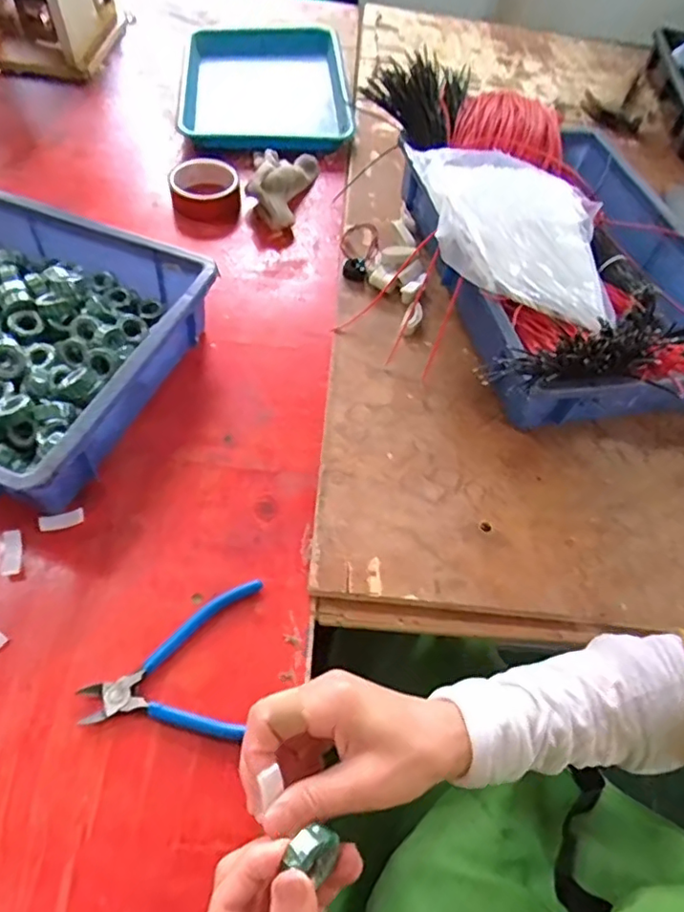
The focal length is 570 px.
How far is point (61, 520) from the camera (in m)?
0.476
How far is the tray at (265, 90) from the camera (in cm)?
90.0
